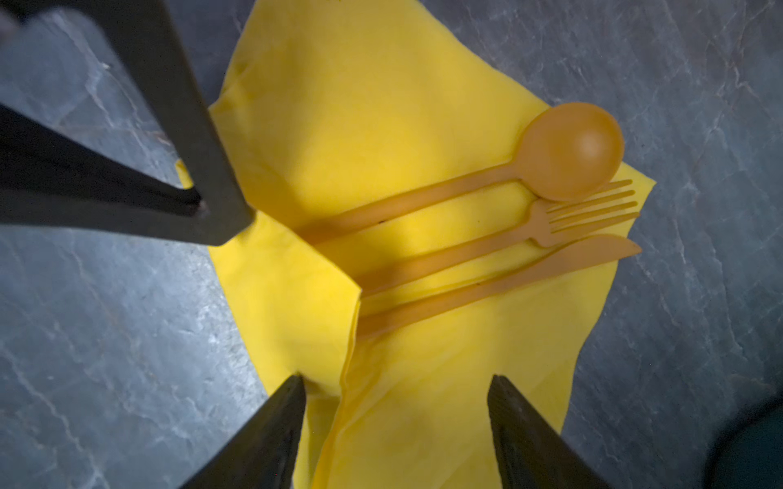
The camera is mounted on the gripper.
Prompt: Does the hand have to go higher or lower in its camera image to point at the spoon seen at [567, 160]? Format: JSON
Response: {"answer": "up"}

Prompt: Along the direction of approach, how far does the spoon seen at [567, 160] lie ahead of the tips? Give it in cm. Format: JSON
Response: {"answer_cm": 6.4}

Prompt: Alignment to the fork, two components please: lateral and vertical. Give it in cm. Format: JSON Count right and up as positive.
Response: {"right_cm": 7.8, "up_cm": 3.0}

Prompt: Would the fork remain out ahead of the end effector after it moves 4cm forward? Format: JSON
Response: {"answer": true}

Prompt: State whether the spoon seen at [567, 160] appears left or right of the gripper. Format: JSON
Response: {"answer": "right"}

